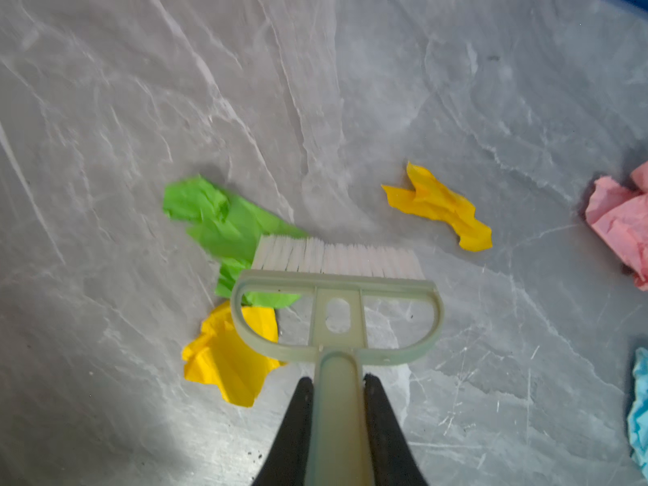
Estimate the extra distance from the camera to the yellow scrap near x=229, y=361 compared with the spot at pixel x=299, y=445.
Roughly 0.102 metres

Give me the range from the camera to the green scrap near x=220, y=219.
Roughly 0.181 metres

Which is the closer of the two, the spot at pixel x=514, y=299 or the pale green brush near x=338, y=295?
The pale green brush near x=338, y=295

